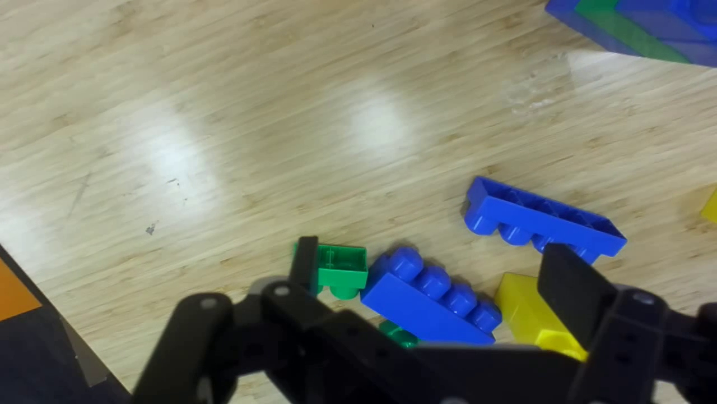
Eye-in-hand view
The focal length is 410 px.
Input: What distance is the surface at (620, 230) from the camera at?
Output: 365 millimeters
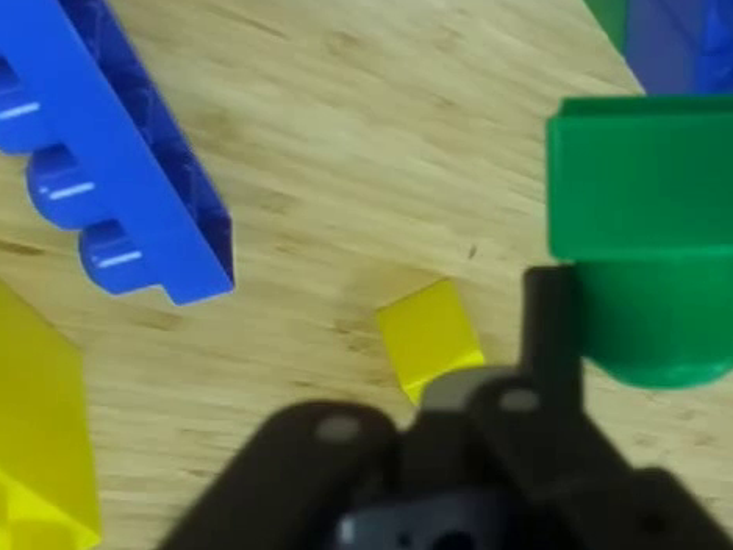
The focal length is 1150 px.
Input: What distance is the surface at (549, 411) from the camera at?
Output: 121 millimeters
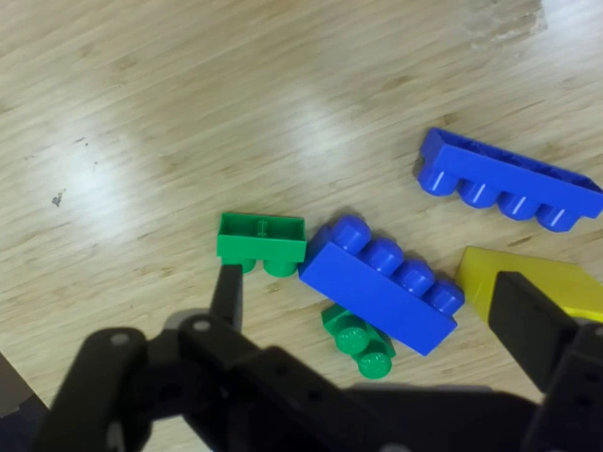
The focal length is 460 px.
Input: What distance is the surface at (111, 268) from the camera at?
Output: 354 millimeters
